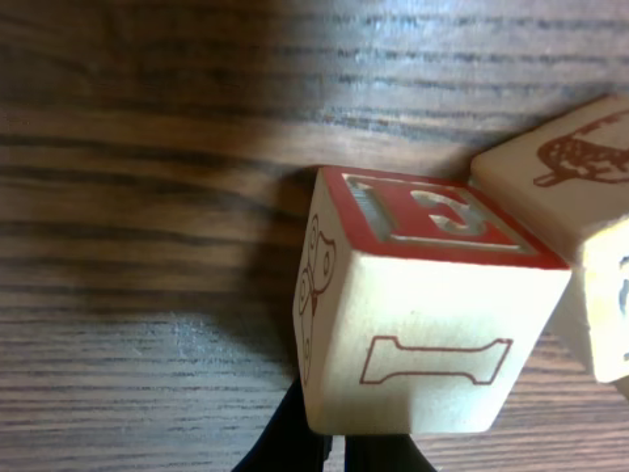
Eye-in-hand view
Operator: what's the real distance point (135,352) to point (63,53)
Measure in mm. Number only.
Robot: 56
Operator: what is distance of point (533,156) to the camera
Measure in mm. Number only.
Robot: 66
Operator: Estimate depth: point (63,53). Measure in mm. Number only.
Robot: 60
Operator: Say the depth of point (172,408). Measure in mm. Number only.
Robot: 96
Operator: Can you tell how far point (135,352) is from the camera in mm? Number only.
Robot: 87
Operator: Is point (520,341) less than 27 millimetres from the camera? True or false?
Robot: False.
